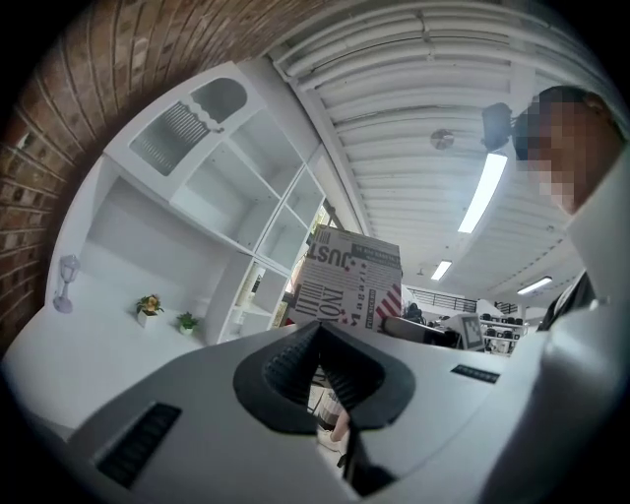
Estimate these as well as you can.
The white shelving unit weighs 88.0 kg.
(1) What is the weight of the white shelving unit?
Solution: 88.0 kg
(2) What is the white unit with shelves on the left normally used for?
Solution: It is used for storing and displaying things.
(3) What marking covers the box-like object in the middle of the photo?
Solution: Printed words and letters
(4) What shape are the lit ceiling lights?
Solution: Long, narrow rectangles
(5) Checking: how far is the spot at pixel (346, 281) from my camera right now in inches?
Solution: 8.5 inches
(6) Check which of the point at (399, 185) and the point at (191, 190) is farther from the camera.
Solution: the point at (399, 185)
